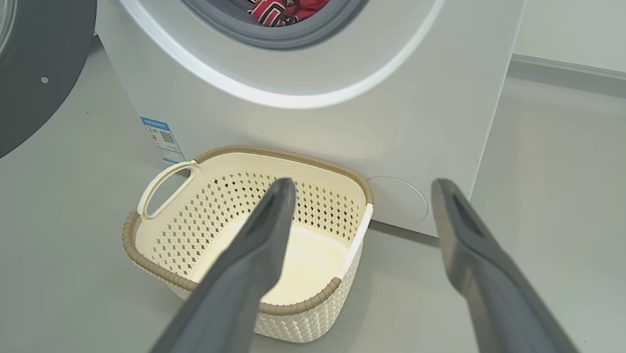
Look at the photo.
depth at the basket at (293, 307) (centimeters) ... 35
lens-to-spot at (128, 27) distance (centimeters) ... 48
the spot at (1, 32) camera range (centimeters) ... 36
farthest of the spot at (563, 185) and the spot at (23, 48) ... spot at (563, 185)
